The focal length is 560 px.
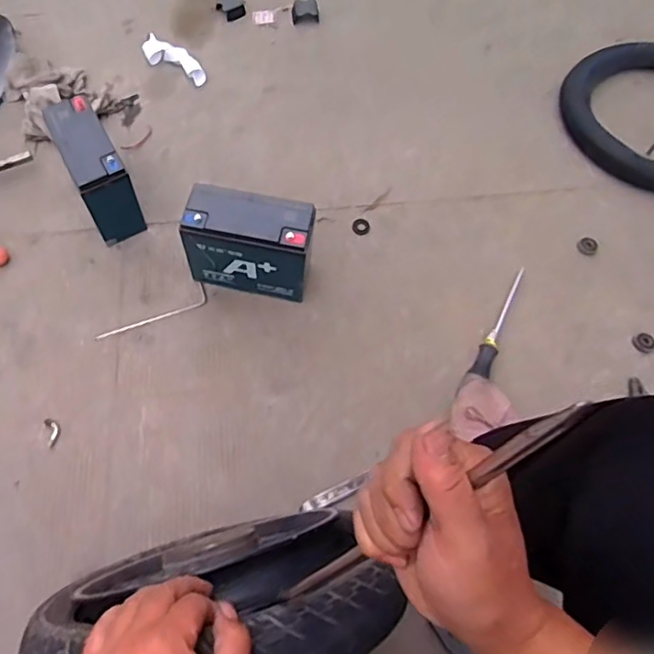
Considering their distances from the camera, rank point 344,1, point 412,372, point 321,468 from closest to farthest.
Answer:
point 321,468
point 412,372
point 344,1

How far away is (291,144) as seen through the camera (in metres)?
1.00

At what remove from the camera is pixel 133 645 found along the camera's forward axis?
0.38 m

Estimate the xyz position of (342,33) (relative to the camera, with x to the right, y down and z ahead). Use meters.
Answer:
(0.035, -0.640, 1.165)

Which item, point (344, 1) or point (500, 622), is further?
point (344, 1)

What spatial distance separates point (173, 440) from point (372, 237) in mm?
447

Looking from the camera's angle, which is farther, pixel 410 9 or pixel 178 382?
pixel 410 9

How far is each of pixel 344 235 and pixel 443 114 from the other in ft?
1.19

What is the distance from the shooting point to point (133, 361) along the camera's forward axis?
32.44 inches

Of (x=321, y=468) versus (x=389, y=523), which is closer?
(x=389, y=523)

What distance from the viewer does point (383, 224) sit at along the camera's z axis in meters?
0.95

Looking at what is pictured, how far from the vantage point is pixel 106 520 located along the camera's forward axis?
0.74m

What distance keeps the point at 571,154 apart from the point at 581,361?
0.39 metres

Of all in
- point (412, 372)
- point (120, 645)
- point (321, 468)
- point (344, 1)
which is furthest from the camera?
point (344, 1)

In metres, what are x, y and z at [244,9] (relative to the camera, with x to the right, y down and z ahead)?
(-0.174, -0.680, 1.111)

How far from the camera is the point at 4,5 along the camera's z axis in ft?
3.60

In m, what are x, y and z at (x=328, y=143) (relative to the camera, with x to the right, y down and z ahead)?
(0.002, -0.342, 1.017)

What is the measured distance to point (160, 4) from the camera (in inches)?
43.40

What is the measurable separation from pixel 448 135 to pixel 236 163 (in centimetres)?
39.6

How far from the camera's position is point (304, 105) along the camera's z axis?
1.05 meters

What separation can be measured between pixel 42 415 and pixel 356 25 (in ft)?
3.32

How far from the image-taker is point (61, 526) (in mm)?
730

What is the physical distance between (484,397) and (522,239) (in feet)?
0.96
